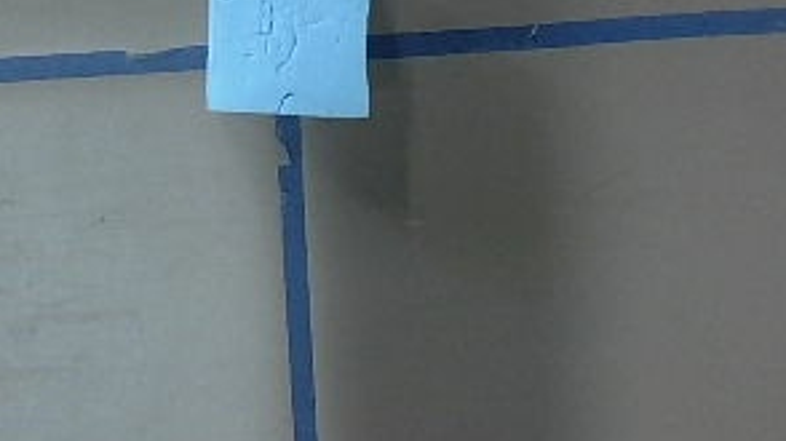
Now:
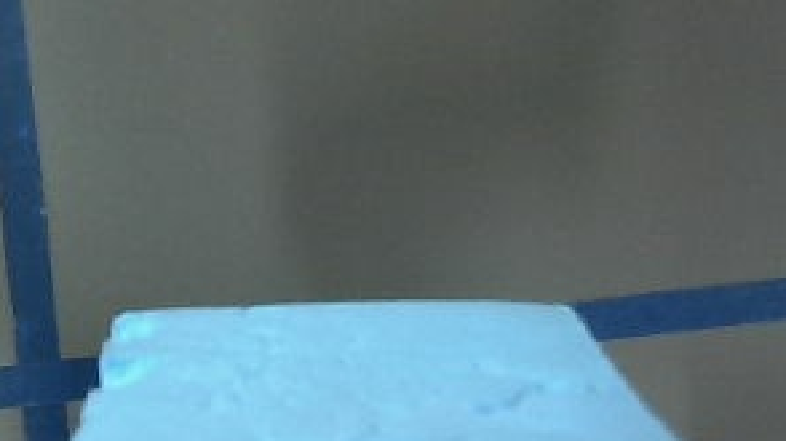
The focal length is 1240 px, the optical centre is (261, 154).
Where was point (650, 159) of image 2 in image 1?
out of view
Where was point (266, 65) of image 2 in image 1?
out of view
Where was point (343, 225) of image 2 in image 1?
out of view
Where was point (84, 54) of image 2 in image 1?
out of view
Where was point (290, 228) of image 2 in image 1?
out of view
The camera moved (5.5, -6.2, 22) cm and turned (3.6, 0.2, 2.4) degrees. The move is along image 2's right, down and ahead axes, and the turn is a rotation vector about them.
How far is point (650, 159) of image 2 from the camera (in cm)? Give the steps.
Same point in image 1: out of view, so can't triangulate
Estimated depth ≈ 27.9 cm
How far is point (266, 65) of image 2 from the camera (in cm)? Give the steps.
Same point in image 1: out of view, so can't triangulate
Estimated depth ≈ 27.5 cm
